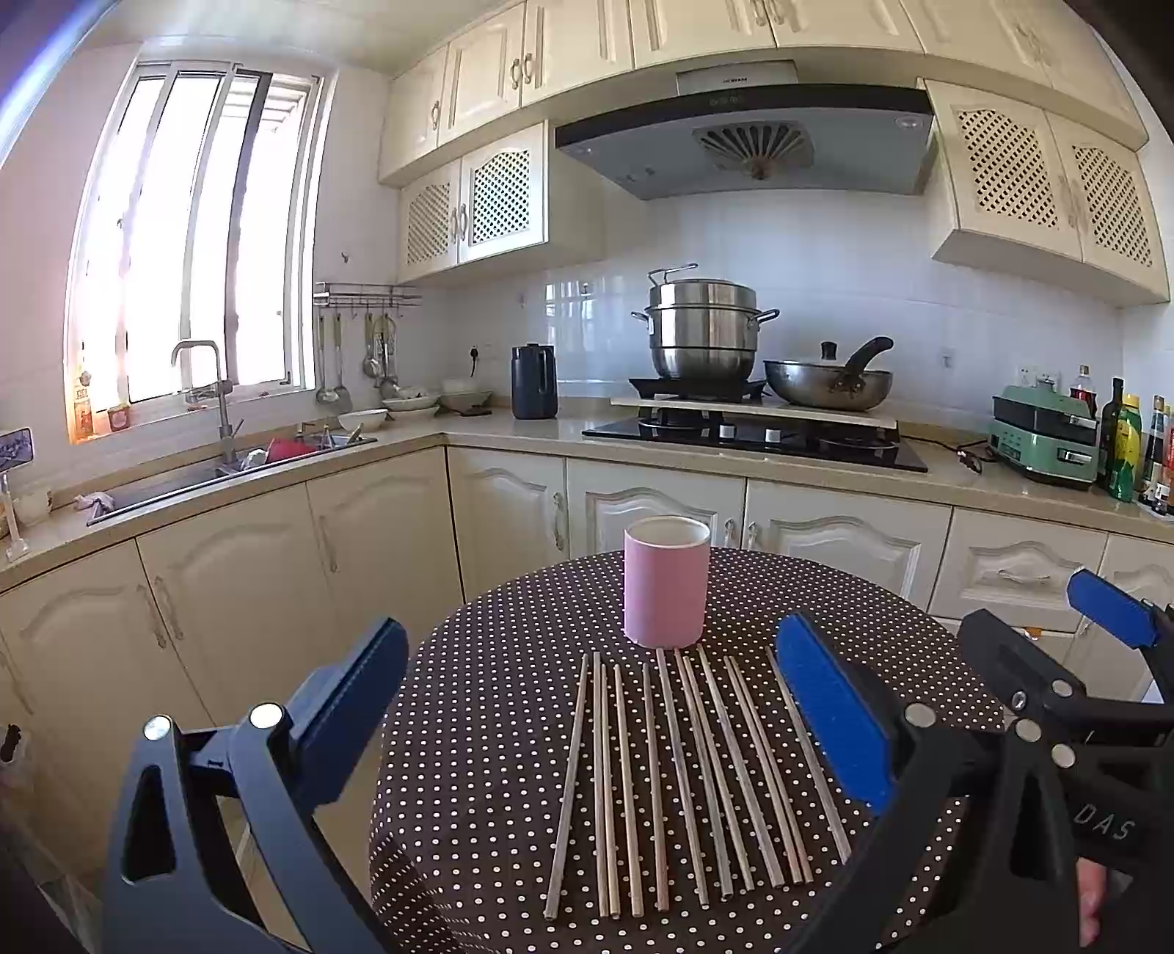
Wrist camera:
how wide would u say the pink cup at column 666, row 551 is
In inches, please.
3.1 inches

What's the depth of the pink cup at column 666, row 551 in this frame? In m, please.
0.385 metres

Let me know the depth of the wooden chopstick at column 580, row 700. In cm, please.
34.4 centimetres

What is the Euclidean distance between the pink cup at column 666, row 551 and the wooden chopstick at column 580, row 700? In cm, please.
14.7 centimetres

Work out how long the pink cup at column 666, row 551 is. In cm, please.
13.3 centimetres

